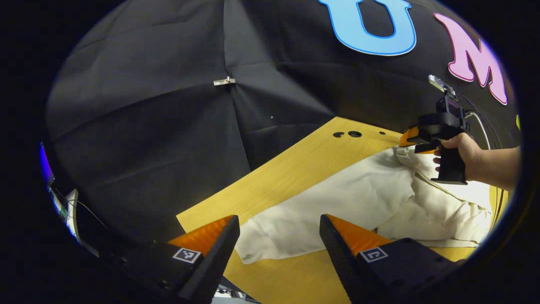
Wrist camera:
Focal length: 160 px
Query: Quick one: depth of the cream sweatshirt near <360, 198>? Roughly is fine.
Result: Its depth is about 11 in.
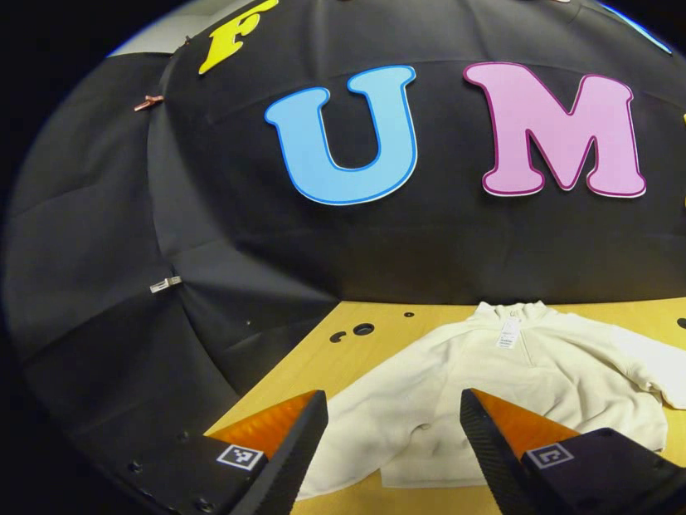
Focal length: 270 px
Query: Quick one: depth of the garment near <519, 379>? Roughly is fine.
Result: Its depth is about 13 in.
